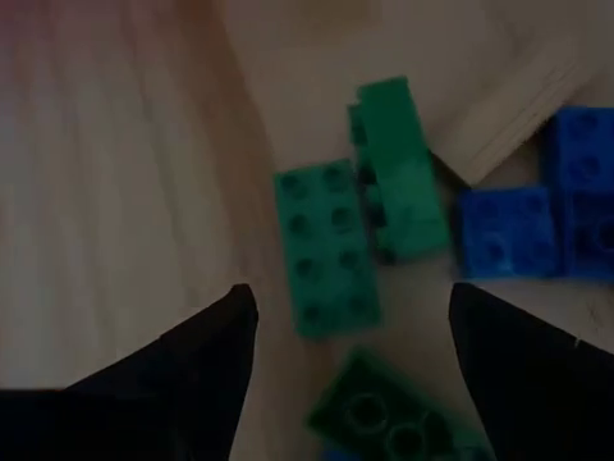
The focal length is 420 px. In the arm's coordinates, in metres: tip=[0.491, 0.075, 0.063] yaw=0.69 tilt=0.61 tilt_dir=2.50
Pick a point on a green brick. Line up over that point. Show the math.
Green brick: pixel (324, 247)
Going straight down, the gripper lands at: (370, 314)
Offset right in the image ≈ -0.016 m
Offset up in the image ≈ 0.023 m
Image right, in the arm's axes = (cos(yaw), sin(yaw)) = (cos(0.69), sin(0.69)) = (0.771, 0.637)
Image up, in the arm's axes = (-sin(yaw), cos(yaw)) = (-0.637, 0.771)
Move = offset right × image right + offset up × image up = -0.016 × (0.771, 0.637) + 0.023 × (-0.637, 0.771) = (-0.027, 0.008) m
Goal = tip + move = (0.491, 0.075) + (-0.027, 0.008) = (0.464, 0.083) m
Distance to move = √((-0.027)² + 0.008²) = 0.028 m
Lined up before moving (within 0.02 m)? 0.028 ≥ 0.02, so no
